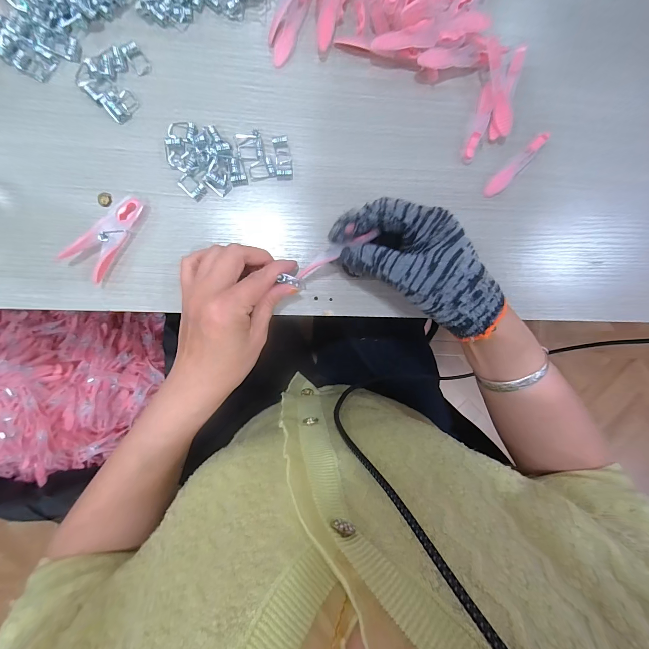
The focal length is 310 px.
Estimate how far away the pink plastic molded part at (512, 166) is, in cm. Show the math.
Edges: (484, 196), (549, 136)
Real span ≈ 8.2 cm
Span in the image = √((549 - 484)² + (196 - 136)²) = 88 px
Distance = focal length · real span / span in the image = 310 · 8.2 / 88 = 28.9 cm
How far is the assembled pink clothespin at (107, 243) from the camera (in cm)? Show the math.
Edges: (145, 203), (92, 280)
Real span ≈ 7.9 cm
Span in the image = √((145 - 92)² + (280 - 203)²) = 93 px
Distance = focal length · real span / span in the image = 310 · 7.9 / 93 = 26.3 cm
